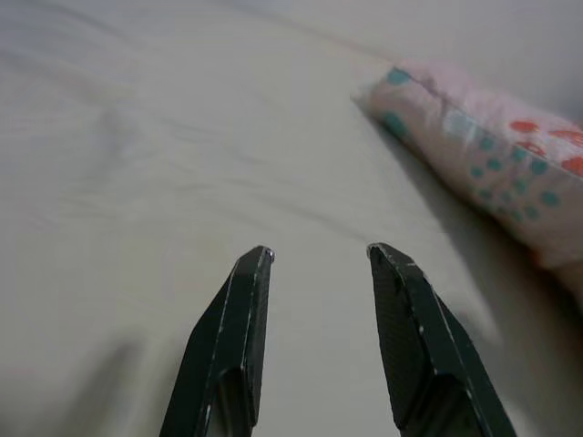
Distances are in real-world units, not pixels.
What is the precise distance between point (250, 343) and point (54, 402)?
16.0 cm

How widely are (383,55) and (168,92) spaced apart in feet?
1.830

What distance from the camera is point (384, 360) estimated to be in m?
0.088

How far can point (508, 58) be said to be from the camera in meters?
0.886

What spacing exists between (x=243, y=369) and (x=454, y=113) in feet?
1.341

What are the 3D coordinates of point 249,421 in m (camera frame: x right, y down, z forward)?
(-0.009, 0.041, 0.072)

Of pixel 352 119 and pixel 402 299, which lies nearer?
pixel 402 299

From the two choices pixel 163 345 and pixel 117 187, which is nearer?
pixel 163 345

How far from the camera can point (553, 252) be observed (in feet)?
1.077

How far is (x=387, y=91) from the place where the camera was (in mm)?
477

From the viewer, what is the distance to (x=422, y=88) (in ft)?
1.429

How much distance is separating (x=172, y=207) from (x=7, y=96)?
0.190 m

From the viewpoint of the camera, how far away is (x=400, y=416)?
7.5cm

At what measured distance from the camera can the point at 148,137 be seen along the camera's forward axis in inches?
12.37

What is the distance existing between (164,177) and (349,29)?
2.230 feet

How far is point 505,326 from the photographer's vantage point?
29.8cm

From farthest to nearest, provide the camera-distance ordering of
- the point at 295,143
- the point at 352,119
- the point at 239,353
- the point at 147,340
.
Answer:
1. the point at 352,119
2. the point at 295,143
3. the point at 147,340
4. the point at 239,353

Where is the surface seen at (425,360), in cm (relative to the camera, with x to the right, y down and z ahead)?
(2.4, 2.6, 6.7)

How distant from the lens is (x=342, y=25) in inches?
31.51

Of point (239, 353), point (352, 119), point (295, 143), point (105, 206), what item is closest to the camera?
point (239, 353)

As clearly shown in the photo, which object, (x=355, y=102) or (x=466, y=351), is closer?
(x=466, y=351)

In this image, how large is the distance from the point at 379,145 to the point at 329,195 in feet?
0.472

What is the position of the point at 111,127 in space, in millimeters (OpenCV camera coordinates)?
(-157, -76, 312)
